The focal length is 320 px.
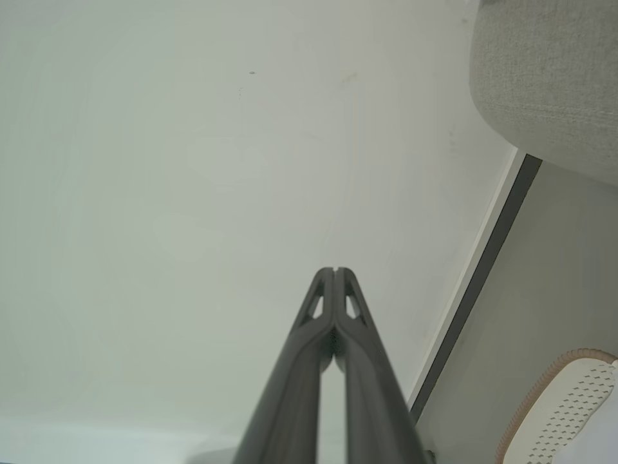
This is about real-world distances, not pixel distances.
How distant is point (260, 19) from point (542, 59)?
0.45 metres

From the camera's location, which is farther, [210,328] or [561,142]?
[210,328]

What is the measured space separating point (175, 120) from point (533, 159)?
27.26 inches

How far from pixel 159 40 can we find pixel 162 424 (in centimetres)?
100.2

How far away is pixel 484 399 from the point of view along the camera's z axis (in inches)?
26.43

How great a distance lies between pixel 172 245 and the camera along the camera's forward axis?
69.6 cm

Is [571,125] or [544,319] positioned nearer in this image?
[571,125]

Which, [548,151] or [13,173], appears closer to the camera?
[548,151]

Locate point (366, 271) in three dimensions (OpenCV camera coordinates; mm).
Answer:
(134, 92, 726)

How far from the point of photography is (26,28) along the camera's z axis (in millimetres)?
525

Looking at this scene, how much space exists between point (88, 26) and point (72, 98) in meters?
0.12

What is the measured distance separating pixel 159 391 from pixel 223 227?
0.55m

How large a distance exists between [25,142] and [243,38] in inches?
16.99

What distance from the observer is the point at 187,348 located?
2.684 ft

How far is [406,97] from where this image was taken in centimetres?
57.3

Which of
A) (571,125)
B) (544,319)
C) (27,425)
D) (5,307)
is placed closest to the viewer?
(571,125)

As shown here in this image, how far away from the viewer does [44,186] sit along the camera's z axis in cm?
63.3

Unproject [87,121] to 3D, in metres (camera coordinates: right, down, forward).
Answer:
(-0.385, -0.191, 0.588)

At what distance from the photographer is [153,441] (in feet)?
3.22

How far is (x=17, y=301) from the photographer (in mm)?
739

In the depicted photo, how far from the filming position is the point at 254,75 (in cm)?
56.2

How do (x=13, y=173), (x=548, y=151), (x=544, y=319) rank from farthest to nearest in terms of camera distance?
(x=13, y=173) > (x=544, y=319) > (x=548, y=151)

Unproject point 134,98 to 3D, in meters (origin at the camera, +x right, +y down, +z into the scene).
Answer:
(-0.297, -0.226, 0.576)
